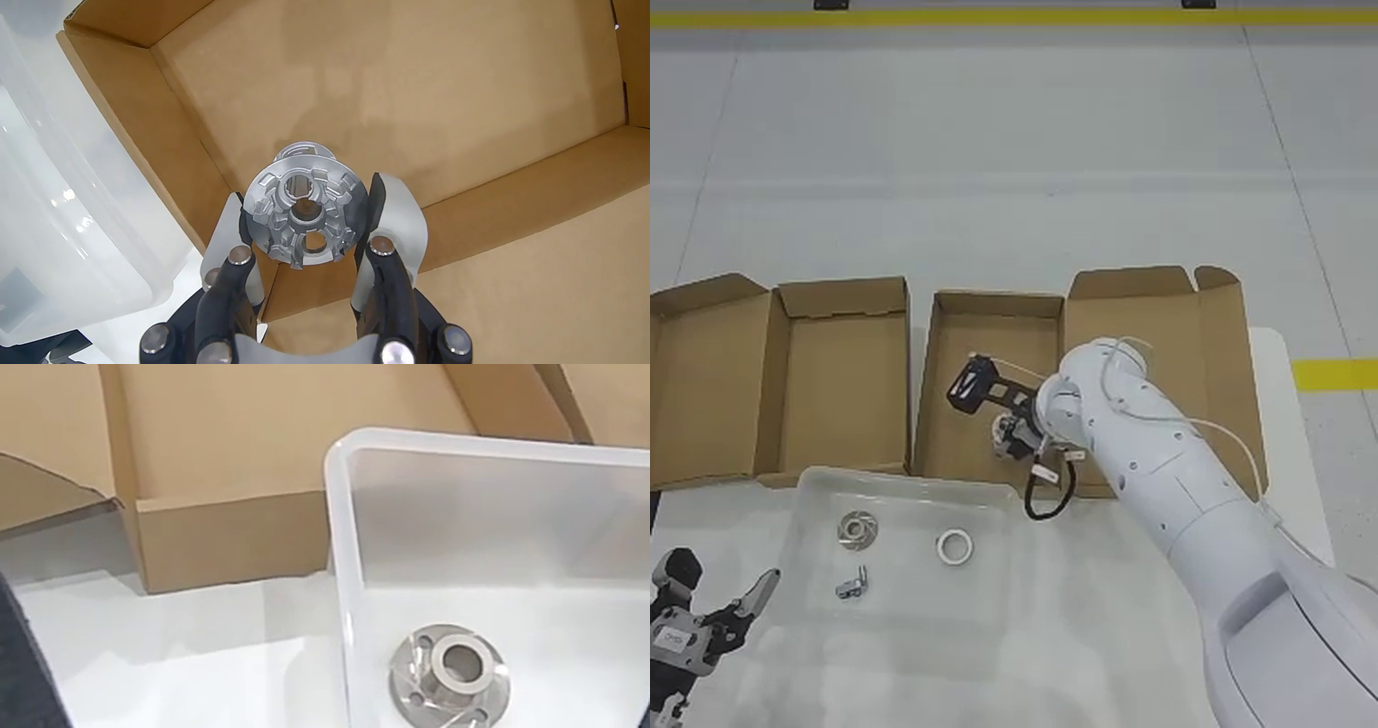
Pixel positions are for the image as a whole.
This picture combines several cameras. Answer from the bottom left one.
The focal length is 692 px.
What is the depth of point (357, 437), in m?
0.272
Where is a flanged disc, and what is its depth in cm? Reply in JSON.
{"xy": [449, 681], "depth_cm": 30.8}
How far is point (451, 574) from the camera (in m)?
0.353
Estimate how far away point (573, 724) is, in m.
0.327
